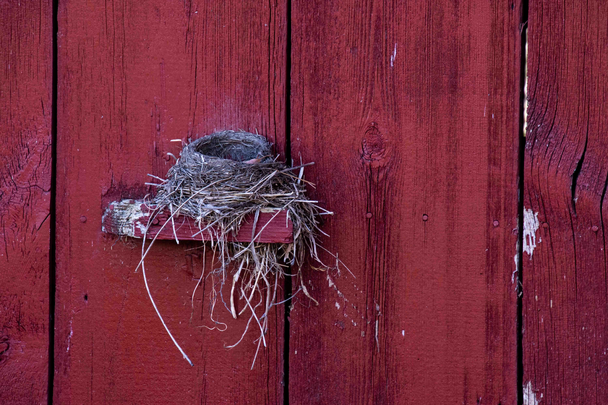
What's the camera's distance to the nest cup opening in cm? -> Estimated at 51.8 cm.
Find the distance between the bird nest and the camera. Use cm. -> Around 42.5 cm.
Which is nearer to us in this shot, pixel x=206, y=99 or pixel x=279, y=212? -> Pixel x=279, y=212.
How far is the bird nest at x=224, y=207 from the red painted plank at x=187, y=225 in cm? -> Approximately 4.8 cm.
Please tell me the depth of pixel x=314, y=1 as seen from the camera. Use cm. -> I'd estimate 49.7 cm.
